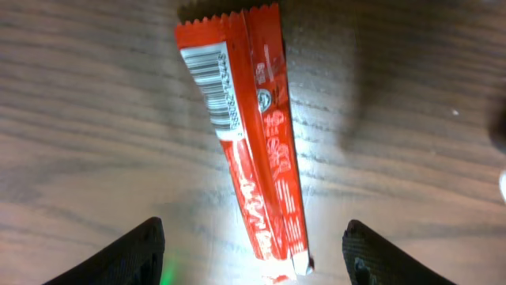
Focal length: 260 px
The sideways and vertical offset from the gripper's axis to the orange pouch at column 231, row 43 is 0.2 inches to the left and 2.6 inches up.
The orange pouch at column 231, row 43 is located 2.6 inches from the end effector's fingertips.
